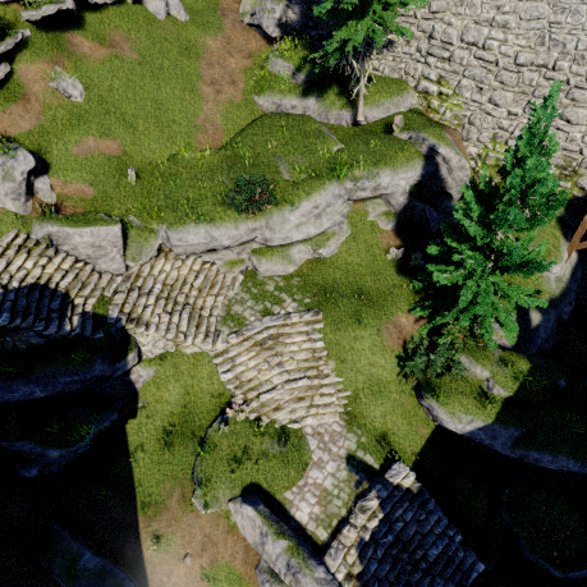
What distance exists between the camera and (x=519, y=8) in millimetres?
15553

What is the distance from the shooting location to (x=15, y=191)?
13720mm

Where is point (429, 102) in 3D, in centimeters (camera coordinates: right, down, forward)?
(589, -830, 1857)

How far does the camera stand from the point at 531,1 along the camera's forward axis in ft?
50.1

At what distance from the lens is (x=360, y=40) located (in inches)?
565

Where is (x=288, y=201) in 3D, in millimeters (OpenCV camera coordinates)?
(-218, -3352, 15171)

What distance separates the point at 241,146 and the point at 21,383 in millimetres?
12478

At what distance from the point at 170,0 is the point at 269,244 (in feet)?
44.2

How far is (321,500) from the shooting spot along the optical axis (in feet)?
41.4

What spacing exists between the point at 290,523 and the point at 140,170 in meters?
14.4

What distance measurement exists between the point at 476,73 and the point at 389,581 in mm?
18542

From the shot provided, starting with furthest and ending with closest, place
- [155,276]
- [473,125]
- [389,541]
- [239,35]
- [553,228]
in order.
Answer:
[239,35]
[473,125]
[553,228]
[155,276]
[389,541]

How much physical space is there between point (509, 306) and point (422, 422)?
5.50m

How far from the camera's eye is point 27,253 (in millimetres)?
13629

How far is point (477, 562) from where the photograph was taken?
42.3ft

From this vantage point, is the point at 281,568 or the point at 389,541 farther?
the point at 389,541

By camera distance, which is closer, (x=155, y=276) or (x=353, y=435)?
(x=353, y=435)

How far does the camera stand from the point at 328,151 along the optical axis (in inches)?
659

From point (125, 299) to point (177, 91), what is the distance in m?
10.2

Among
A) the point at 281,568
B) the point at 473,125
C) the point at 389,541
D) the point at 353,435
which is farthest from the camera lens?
the point at 473,125

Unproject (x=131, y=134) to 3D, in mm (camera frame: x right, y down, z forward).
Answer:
(-6796, -6580, 17027)

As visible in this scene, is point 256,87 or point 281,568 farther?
point 256,87

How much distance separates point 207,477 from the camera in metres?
12.8
